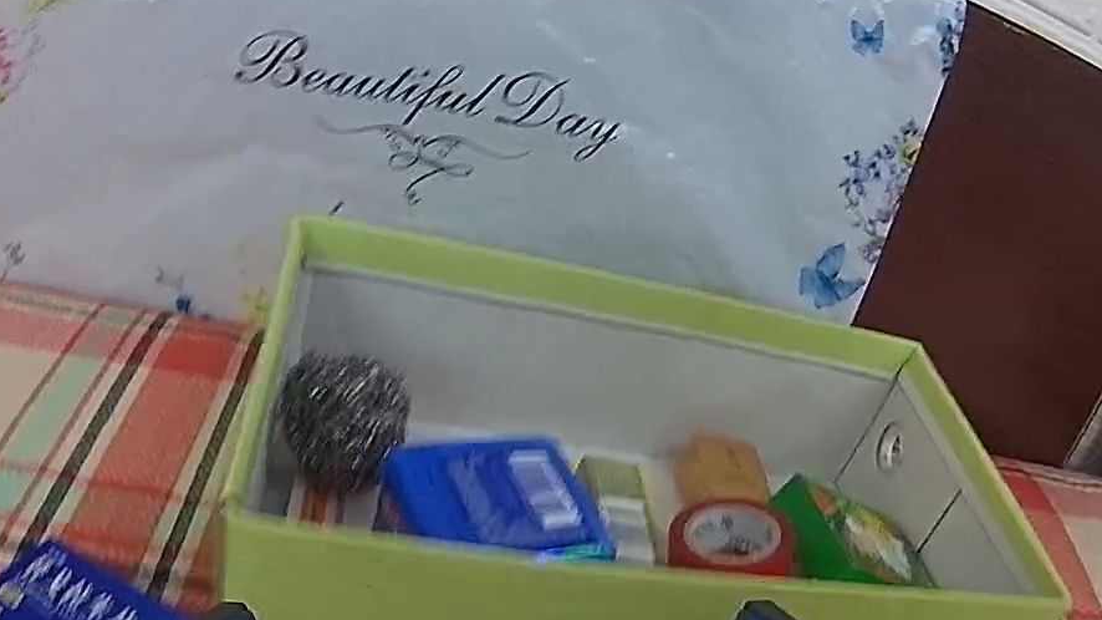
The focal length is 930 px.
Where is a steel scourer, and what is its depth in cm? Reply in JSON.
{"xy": [342, 407], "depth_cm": 30.1}
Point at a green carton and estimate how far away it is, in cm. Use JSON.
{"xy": [850, 532], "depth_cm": 34.0}
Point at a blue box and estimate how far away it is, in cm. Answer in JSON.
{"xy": [72, 606], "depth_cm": 25.1}
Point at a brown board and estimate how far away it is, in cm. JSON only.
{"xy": [1030, 218], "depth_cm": 43.6}
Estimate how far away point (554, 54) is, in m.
0.386
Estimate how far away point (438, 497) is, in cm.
26.0
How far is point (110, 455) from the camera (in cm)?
34.0
